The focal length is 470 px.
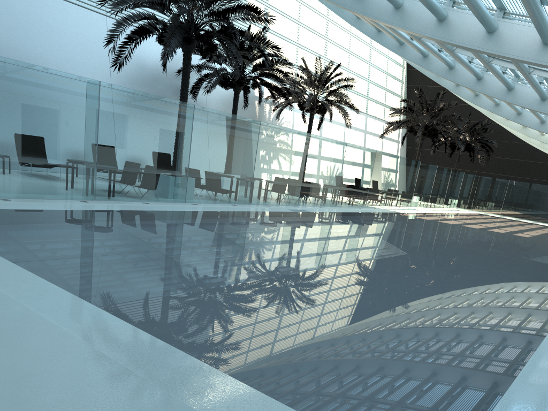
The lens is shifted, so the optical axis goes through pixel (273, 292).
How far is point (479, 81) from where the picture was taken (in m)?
13.8

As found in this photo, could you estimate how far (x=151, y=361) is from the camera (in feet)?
11.6

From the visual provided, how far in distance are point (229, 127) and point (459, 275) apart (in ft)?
27.0

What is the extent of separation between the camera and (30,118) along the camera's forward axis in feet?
31.0

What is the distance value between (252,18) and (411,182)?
15.7 metres

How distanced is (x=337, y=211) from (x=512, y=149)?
24282mm

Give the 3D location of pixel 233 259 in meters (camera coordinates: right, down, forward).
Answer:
(-0.65, -0.53, 7.42)

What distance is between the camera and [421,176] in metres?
26.7

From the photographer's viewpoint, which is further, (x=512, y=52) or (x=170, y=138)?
(x=170, y=138)

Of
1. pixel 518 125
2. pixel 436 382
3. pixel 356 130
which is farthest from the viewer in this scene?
pixel 356 130

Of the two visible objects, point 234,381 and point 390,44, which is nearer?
point 234,381

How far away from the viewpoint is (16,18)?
14812mm

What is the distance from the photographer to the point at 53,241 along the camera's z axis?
6.78 m

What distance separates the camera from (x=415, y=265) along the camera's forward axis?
9.39 m

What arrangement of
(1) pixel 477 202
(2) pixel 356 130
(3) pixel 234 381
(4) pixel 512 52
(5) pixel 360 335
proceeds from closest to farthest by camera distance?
1. (3) pixel 234 381
2. (5) pixel 360 335
3. (4) pixel 512 52
4. (2) pixel 356 130
5. (1) pixel 477 202

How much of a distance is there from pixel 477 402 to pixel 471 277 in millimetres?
5815

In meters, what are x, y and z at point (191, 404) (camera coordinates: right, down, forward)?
(-0.53, 0.73, 3.01)

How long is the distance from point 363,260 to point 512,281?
302 centimetres

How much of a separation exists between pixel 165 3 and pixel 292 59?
51.1 feet

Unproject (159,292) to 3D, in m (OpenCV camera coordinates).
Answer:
(-1.29, 0.00, 5.23)

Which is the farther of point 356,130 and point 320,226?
point 356,130

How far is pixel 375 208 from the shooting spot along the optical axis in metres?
22.5

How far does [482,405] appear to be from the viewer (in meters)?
3.70
